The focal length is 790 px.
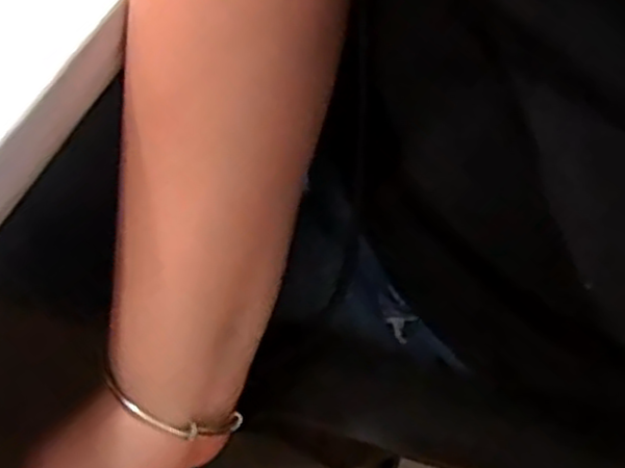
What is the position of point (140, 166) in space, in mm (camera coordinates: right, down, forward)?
(-75, -29, 334)

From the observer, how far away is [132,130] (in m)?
0.335

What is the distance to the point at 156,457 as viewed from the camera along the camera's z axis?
35.9cm

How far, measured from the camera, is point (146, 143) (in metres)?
0.329

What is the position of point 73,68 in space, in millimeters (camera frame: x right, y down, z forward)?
(-96, -67, 305)

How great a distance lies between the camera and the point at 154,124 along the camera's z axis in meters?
0.326

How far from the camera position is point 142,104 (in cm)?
32.8

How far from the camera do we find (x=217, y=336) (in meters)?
0.353

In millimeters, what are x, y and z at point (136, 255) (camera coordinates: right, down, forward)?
(-78, 9, 343)

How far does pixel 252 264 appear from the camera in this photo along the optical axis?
1.154 feet

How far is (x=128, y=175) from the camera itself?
0.343 meters

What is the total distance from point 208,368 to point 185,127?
10.9 centimetres

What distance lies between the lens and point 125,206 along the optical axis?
345 millimetres
